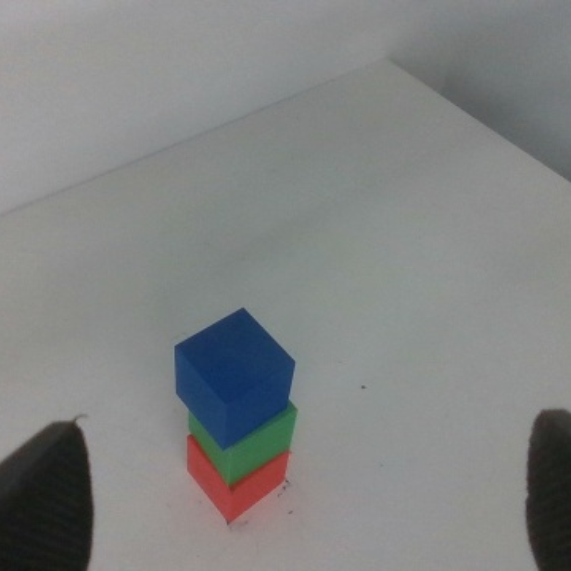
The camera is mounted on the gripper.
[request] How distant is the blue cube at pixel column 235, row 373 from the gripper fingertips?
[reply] 28.5 cm.
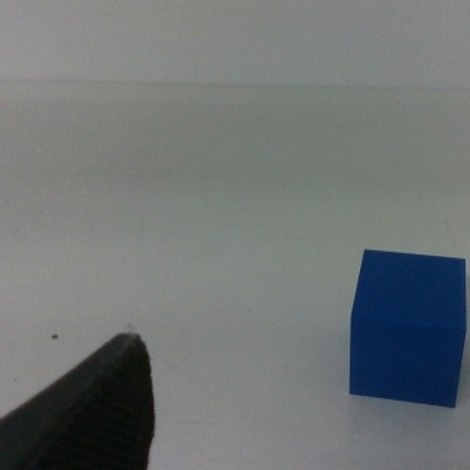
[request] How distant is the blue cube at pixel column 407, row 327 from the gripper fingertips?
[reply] 16.3 cm.
